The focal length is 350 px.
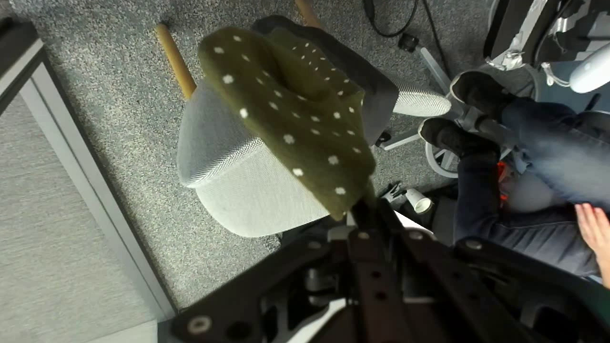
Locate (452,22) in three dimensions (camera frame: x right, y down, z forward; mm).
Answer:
(568, -594, 1371)

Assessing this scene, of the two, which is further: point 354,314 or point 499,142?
point 499,142

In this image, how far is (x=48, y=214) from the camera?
123.0 centimetres

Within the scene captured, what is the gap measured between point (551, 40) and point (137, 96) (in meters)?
1.086

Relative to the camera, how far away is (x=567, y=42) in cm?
46.3

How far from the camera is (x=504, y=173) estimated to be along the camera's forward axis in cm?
122.0

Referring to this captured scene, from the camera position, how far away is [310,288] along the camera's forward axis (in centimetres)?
12.0

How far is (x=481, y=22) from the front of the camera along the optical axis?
4.636ft

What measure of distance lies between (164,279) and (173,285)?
68 millimetres

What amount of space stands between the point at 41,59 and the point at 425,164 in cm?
158.9

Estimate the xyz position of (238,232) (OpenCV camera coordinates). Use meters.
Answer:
(-0.183, 0.157, 0.925)

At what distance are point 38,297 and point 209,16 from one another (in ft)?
4.283

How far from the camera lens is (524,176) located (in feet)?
3.313

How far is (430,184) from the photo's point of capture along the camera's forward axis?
1886 mm

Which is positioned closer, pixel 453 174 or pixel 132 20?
pixel 132 20

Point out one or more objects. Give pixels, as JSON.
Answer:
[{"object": "tie", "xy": [286, 119]}]

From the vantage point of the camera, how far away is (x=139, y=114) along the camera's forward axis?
115.1 cm

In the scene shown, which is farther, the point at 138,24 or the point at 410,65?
the point at 410,65
